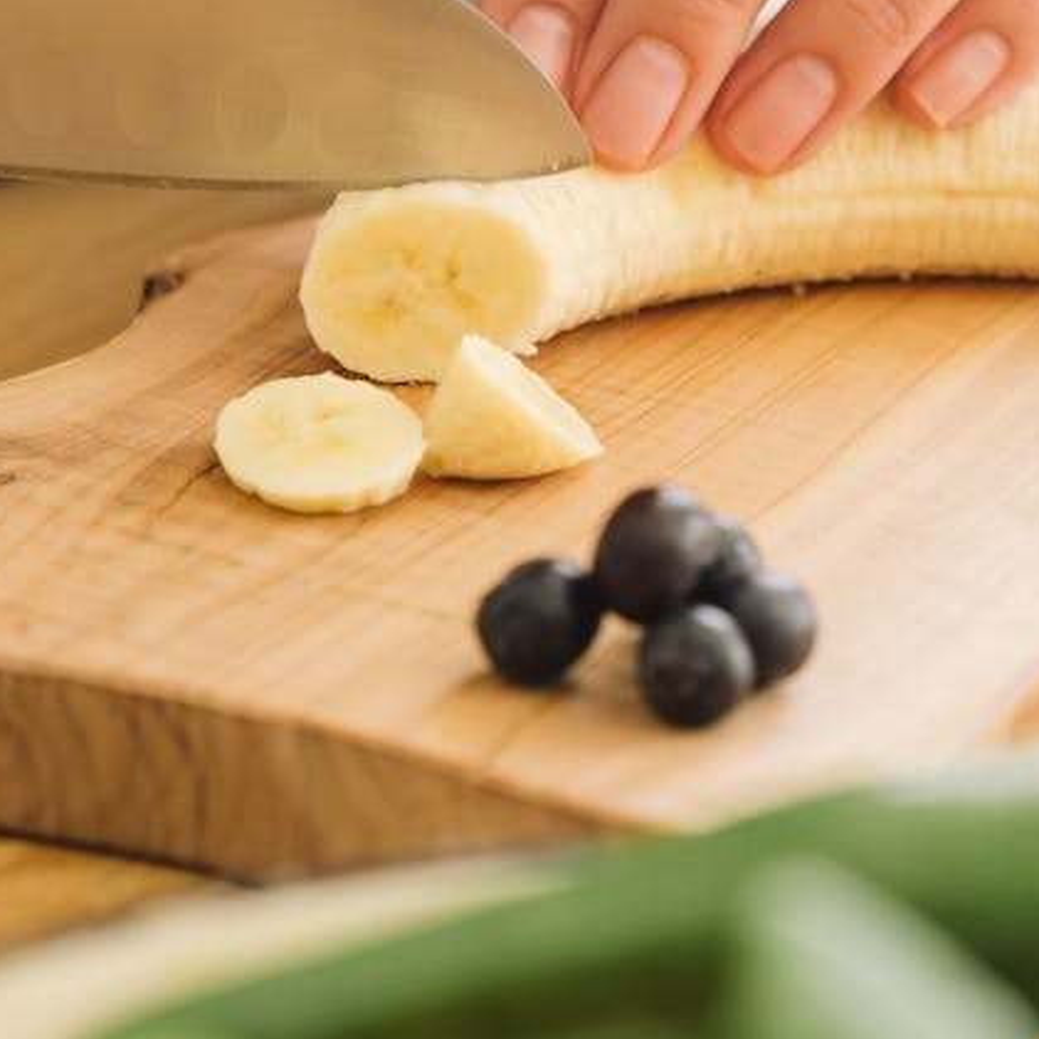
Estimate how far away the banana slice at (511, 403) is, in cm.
76.6
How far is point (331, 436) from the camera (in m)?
0.764
